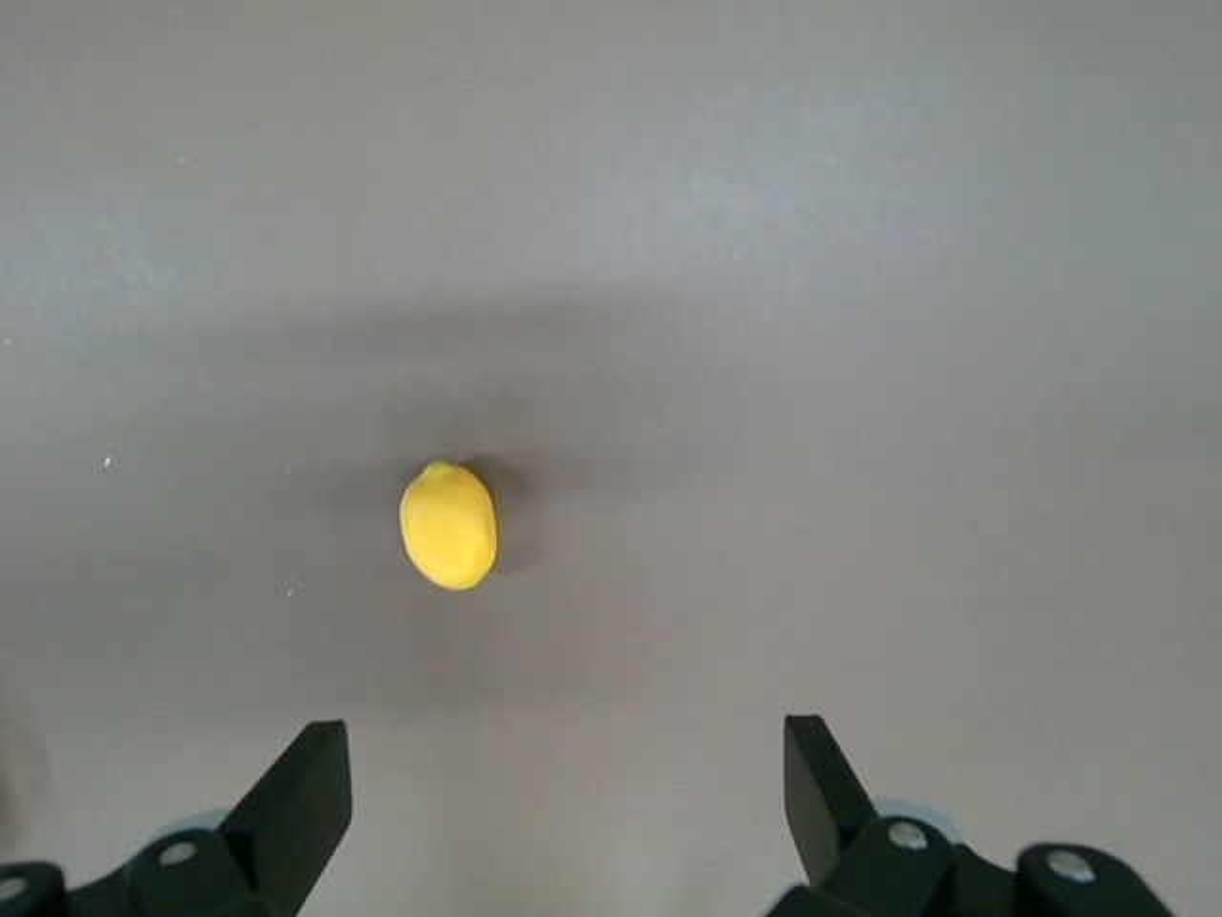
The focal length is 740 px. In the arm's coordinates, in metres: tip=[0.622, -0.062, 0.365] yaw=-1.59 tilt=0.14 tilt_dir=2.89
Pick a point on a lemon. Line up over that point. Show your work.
Lemon: pixel (447, 524)
Where the gripper would land: (611, 417)
Gap right in the picture ≈ -0.106 m
Gap up in the picture ≈ -0.061 m
Picture right, in the arm's axes = (cos(yaw), sin(yaw)) = (cos(-1.59), sin(-1.59)) = (-0.019, -1.000)
Picture up, in the arm's axes = (-sin(yaw), cos(yaw)) = (1.000, -0.019)
Move = gap right × picture right + gap up × picture up = -0.106 × (-0.019, -1.000) + (-0.061) × (1.000, -0.019) = (-0.059, 0.107) m
Goal = tip + move = (0.622, -0.062) + (-0.059, 0.107) = (0.563, 0.045) m
Length of the move = √((-0.059)² + 0.107²) = 0.122 m
Lined up already (within 0.02 m)? 0.122 ≥ 0.02, so no
